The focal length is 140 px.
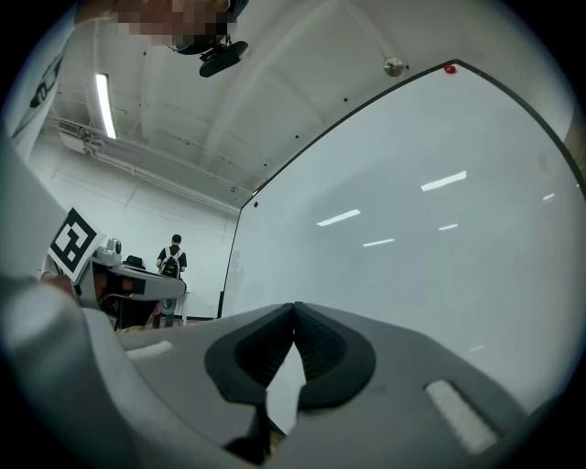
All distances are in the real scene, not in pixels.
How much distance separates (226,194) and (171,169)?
1.46 metres

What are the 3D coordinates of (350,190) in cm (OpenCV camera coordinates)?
(11.3, -8.7, 25.9)

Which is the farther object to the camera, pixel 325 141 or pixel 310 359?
pixel 325 141

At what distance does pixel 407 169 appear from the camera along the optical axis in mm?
175

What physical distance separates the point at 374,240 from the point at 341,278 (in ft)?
0.28

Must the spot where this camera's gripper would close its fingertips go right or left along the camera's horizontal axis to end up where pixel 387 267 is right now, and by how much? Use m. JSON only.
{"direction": "right", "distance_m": 0.140}

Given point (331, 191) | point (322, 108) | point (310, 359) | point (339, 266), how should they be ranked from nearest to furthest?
point (310, 359) → point (339, 266) → point (331, 191) → point (322, 108)

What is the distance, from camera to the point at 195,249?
2762mm

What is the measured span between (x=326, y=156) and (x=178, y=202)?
3.67 meters

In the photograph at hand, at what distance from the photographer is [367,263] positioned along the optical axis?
19.6cm

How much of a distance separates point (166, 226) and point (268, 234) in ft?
10.99

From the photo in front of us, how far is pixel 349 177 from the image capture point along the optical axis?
0.881 feet

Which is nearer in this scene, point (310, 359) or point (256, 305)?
point (310, 359)

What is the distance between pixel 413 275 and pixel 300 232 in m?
0.25

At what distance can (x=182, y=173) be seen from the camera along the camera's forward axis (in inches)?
100.01

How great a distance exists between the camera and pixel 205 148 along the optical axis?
7.946ft

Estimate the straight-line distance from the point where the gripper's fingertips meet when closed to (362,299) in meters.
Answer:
0.14

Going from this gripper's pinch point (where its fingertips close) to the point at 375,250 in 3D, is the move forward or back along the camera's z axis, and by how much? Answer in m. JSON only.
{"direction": "forward", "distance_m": 0.086}

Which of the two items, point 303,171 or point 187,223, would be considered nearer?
point 303,171

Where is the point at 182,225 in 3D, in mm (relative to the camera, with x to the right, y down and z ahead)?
(-2537, -173, 2666)

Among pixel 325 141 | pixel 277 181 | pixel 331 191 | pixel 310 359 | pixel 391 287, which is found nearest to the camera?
pixel 310 359

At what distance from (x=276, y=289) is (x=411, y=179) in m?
0.38

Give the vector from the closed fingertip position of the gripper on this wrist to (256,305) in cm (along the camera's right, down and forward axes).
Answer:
(-11.3, 18.2, 30.6)

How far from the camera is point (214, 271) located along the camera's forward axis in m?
2.92

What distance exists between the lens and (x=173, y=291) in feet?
0.46

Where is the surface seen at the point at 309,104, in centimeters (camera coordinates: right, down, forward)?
(25.5, -202.8, 171.2)

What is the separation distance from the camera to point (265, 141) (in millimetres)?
2399
